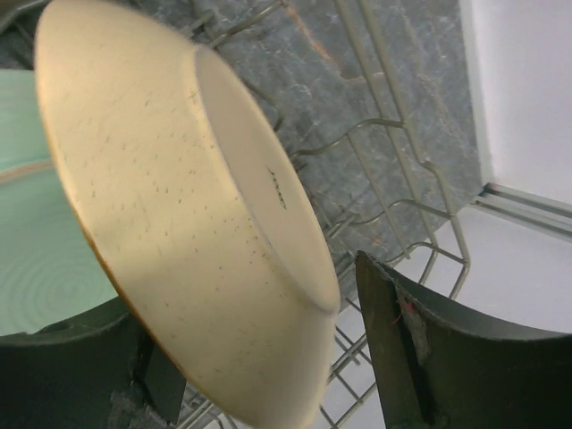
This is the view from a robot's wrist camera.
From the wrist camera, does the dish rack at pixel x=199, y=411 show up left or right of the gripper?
left
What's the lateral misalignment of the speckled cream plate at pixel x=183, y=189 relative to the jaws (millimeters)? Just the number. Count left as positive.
19
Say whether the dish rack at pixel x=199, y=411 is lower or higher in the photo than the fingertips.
lower
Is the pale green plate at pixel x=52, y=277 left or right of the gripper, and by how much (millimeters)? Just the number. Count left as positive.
105
